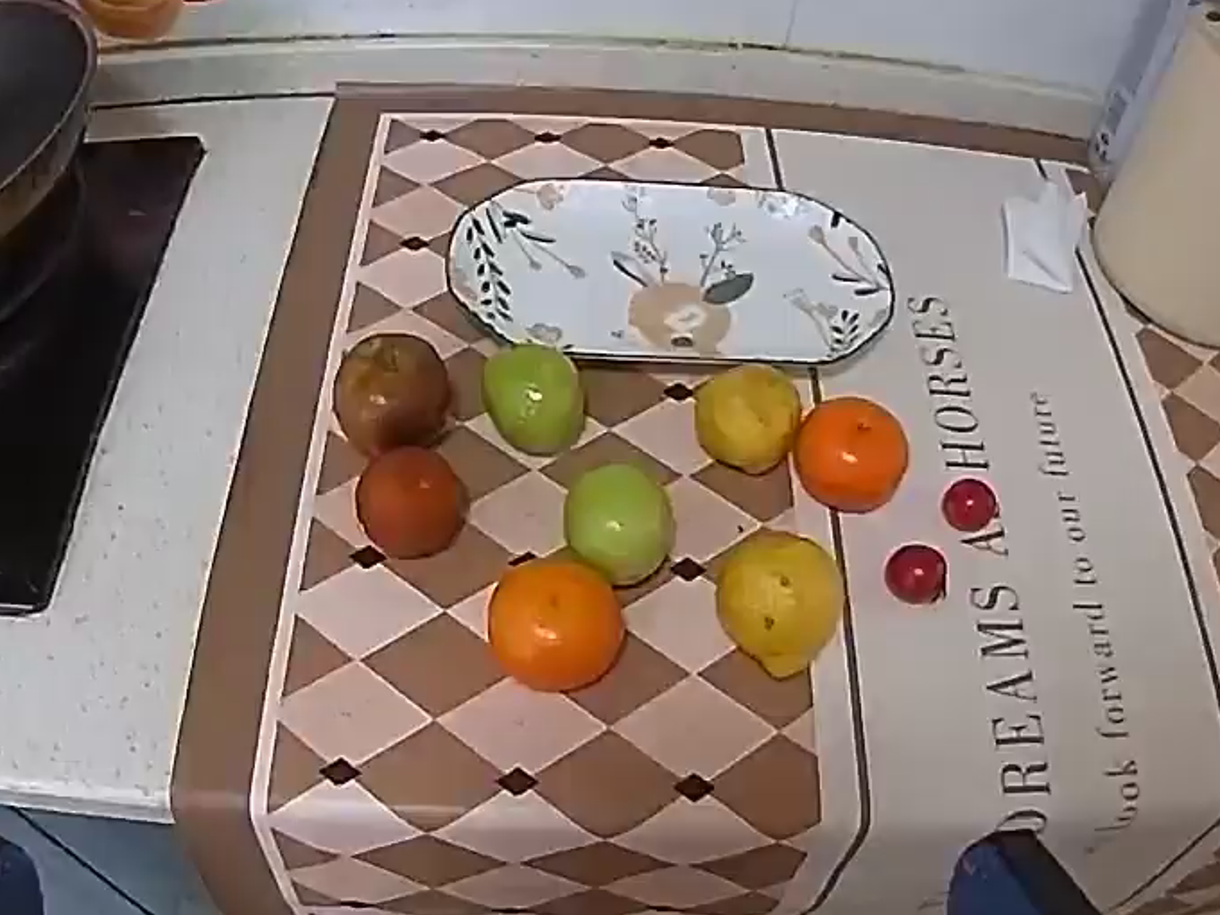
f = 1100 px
With the checkered cloth at 576,804 as the reference, the orange at 849,454 lies to the right in the picture.
Along the image's vertical axis, the checkered cloth at 576,804 is displaced from the yellow lemon at 747,418 in this direction: down.
To place the brown apple at 392,392 at the checkered cloth at 576,804, the robot would have to move it horizontally to the right in the image.
The vertical direction in the picture that takes the oval plate at 670,271 to the yellow lemon at 747,418 is down.
The answer for where the orange at 849,454 is vertically in the image relative to the checkered cloth at 576,804 is up.
compared to the brown apple at 392,392, the yellow lemon at 747,418 is more to the right in this shot.
In the photo, the brown apple at 392,392 appears, relative to the oval plate at 670,271, more to the left.
